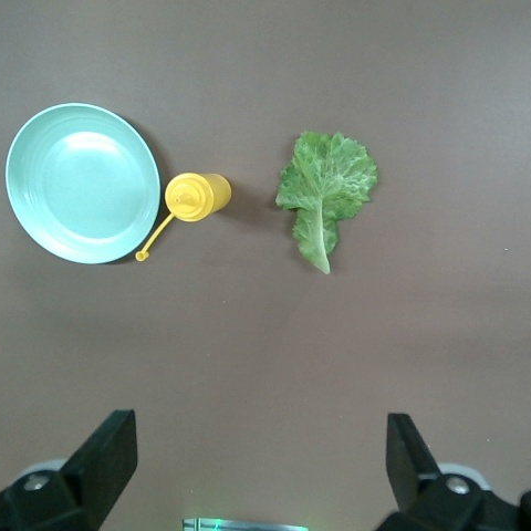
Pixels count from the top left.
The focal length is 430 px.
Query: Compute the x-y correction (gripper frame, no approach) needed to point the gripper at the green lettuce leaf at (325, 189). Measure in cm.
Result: 5.4 cm to the right, 11.2 cm up
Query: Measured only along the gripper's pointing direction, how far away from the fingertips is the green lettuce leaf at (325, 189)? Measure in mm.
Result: Approximately 382 mm
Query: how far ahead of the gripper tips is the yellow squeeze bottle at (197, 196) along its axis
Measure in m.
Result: Approximately 0.260 m
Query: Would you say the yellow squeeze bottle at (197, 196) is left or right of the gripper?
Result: Left
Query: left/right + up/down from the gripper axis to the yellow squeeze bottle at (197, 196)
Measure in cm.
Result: 7.9 cm to the left, 9.8 cm up
